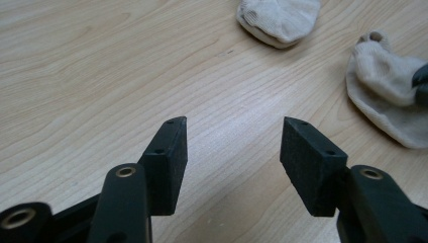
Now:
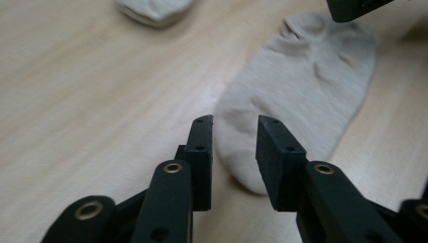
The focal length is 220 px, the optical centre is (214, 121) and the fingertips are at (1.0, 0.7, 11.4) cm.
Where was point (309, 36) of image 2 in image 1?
out of view
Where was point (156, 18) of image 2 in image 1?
[286, 41]
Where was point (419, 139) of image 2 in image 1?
out of view
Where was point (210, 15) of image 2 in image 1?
[323, 41]
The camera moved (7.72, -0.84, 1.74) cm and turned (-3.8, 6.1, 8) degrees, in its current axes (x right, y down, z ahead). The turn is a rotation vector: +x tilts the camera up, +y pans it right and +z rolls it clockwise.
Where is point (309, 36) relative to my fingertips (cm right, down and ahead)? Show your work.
Same point in image 1: out of view, so can't triangulate
Estimated depth ~ 17.8 cm
Right of the camera = (x - centre x) * depth / focal length = (309 - 214) * 17.8 / 220 = 7.7 cm
Down from the camera = (y - centre y) * depth / focal length = (36 - 121) * 17.8 / 220 = -6.9 cm
Offset = (right, down, depth) - fingertips = (7.7, -6.9, 17.8) - (1.0, 0.7, 11.4) = (6.7, -7.6, 6.4) cm
Would closing now pinch that exact spot? no
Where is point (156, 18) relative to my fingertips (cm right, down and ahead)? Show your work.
Same point in image 1: (286, 41)
Lens distortion: small
Without the rotation = (286, 41) rotated by (3.8, -6.1, -8) degrees = (250, 19)
Shift in x = 250 - 156 = 94 px
Pixels from centre = 250 - 214 = 36 px
Depth = (focal length * move right - pixels from centre * move ahead) / shift = (220 * 7.72 - 36 * 1.74) / 94 = (1698.4 - 62.64) / 94 = 1635.76 / 94 = 17.4 cm
Right of the camera = (x - centre x) * depth / focal length = (156 - 214) * 17.4 / 220 = -4.6 cm
Down from the camera = (y - centre y) * depth / focal length = (18 - 121) * 17.4 / 220 = -8.1 cm
Offset = (right, down, depth) - fingertips = (-4.6, -8.1, 17.4) - (1.0, 0.7, 11.4) = (-5.6, -8.8, 6.0) cm
Would closing now pinch that exact spot? no
